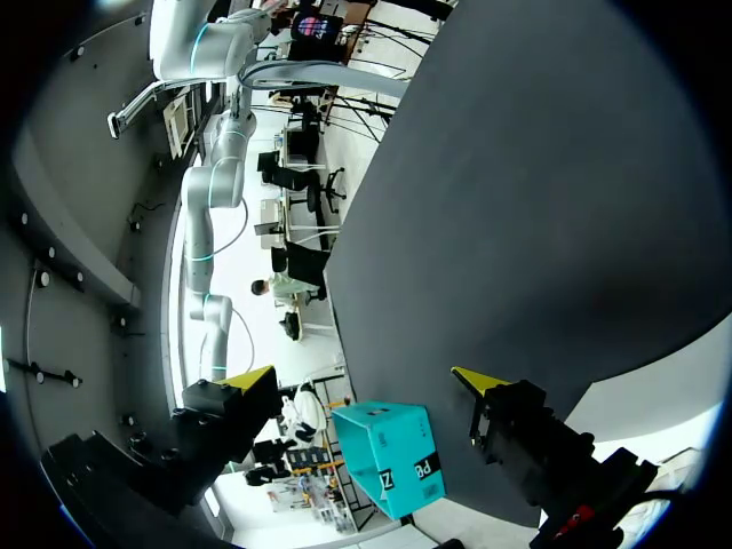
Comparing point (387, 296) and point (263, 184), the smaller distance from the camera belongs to point (387, 296).
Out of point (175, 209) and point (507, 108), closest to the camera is point (507, 108).
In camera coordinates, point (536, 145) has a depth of 0.7 ft.
